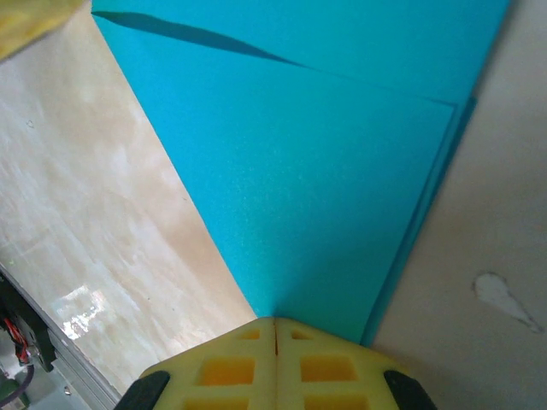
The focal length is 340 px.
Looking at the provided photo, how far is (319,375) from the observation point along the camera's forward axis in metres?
0.073

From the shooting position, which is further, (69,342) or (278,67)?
(69,342)

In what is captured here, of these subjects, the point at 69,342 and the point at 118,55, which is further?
the point at 69,342

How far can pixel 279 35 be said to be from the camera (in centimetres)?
6.0

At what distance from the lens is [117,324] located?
6.87 inches

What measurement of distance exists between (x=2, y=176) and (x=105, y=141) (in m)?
0.140

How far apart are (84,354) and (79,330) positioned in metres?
0.030

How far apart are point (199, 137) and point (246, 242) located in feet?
0.094

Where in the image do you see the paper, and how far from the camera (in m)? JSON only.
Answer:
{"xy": [325, 196], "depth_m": 0.067}

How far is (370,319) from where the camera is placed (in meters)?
0.073

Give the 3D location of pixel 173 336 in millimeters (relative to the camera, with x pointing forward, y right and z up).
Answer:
(138, -41, -53)

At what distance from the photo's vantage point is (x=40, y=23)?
0.079 metres

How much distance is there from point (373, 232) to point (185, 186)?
0.175 feet

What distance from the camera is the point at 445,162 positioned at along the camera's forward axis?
5.2cm

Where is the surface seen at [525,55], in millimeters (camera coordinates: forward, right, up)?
(42, 32, 20)

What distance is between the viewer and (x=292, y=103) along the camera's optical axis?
6.4 centimetres

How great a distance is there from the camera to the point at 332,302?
0.076 m

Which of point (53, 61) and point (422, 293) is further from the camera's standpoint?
point (53, 61)
